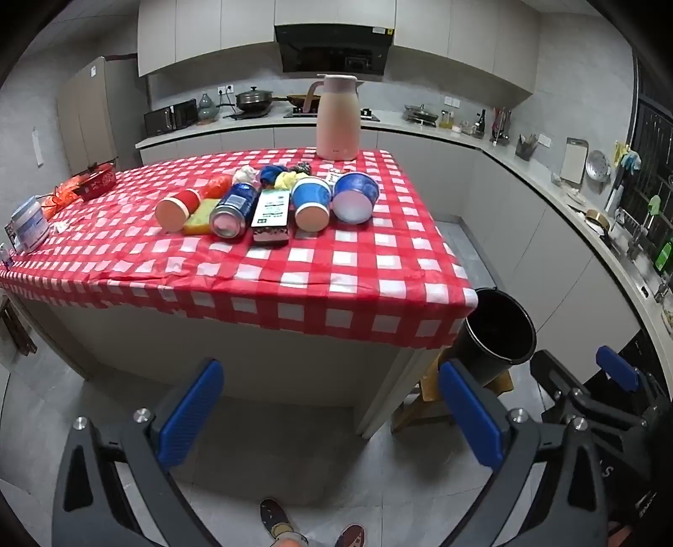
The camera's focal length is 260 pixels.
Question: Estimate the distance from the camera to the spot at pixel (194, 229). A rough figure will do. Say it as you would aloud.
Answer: forty centimetres

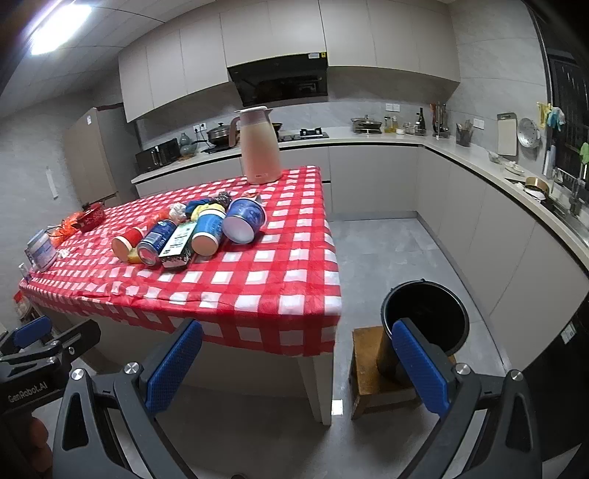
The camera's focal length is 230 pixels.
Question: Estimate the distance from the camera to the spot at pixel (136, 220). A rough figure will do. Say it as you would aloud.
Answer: sixty-five centimetres

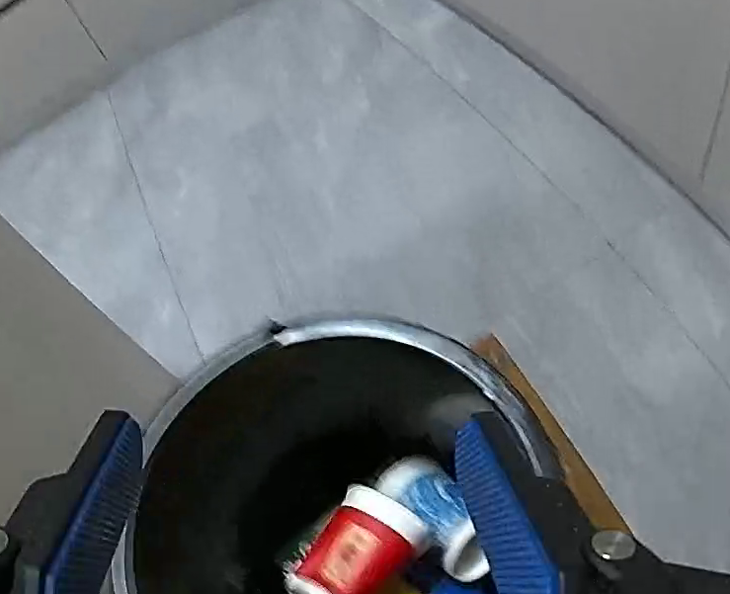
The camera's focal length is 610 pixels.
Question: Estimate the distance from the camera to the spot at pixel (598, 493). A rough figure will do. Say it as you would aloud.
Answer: forty-eight centimetres

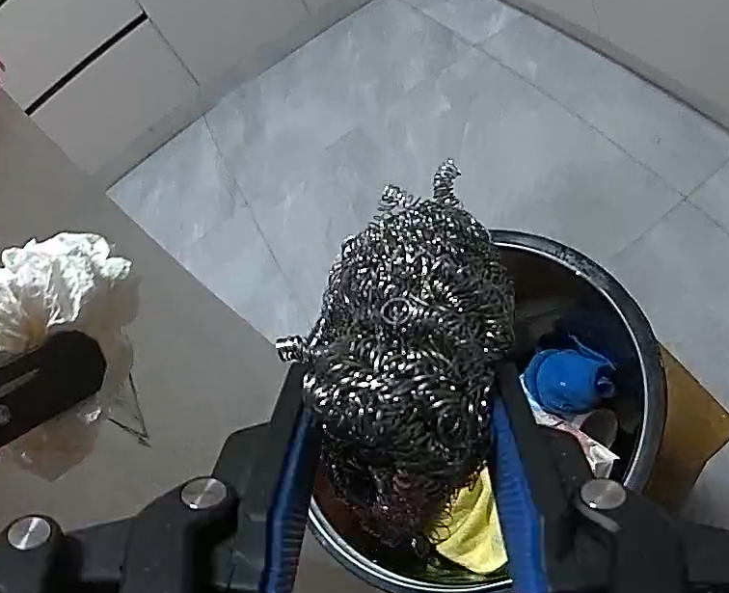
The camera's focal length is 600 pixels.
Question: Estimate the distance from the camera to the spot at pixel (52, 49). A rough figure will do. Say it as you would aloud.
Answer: one hundred fifty centimetres

